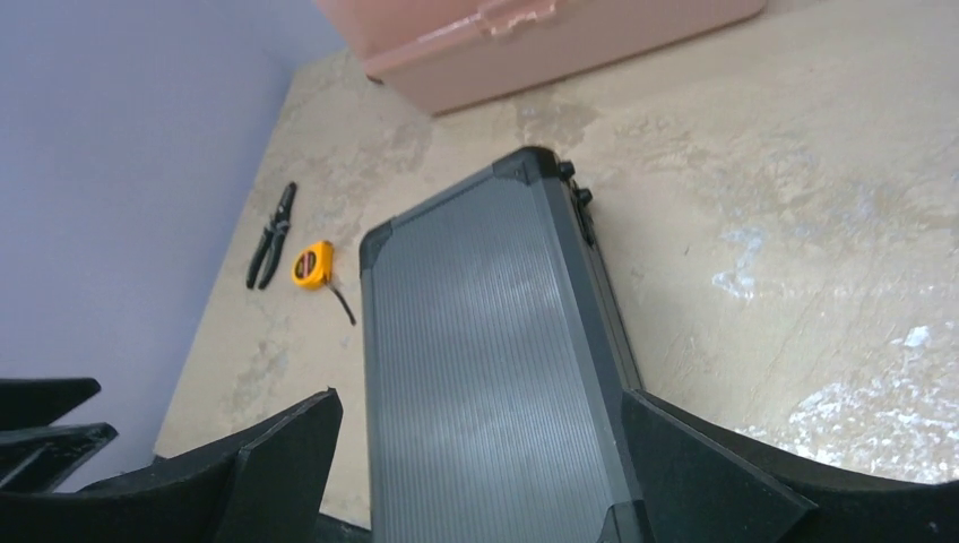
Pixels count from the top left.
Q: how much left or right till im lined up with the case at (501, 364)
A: right: 1.3 centimetres
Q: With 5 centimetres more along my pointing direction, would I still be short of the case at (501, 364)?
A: yes
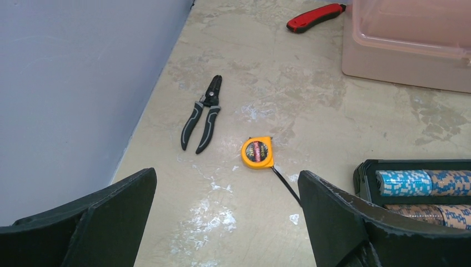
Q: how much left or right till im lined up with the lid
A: right: 27.5 centimetres
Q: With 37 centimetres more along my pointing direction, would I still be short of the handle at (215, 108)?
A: no
